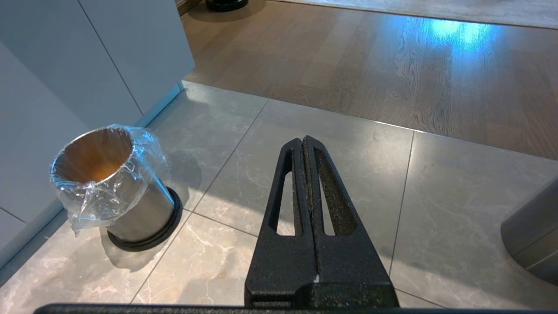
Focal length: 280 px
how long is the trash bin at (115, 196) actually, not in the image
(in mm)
around 357 millimetres
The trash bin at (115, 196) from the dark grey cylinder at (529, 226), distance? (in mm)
around 989 millimetres
